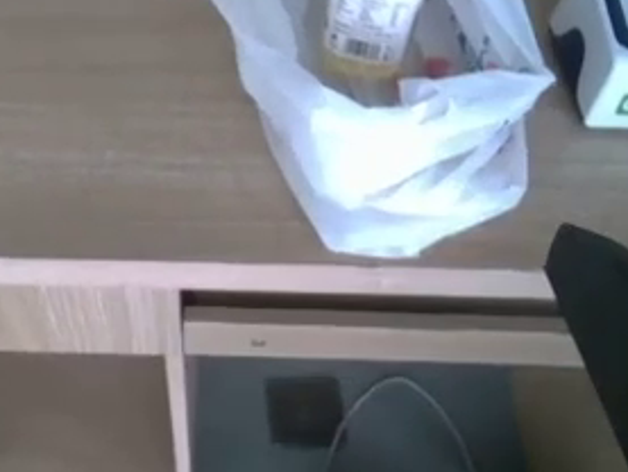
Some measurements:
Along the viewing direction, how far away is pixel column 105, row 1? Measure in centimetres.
54.4 cm.
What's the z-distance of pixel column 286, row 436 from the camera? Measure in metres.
1.051 m.
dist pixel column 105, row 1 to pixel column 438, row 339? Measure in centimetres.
34.5 cm.
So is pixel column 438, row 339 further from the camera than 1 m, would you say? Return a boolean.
False
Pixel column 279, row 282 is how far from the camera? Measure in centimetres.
43.5 cm.
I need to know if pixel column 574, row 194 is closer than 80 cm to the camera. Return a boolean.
True
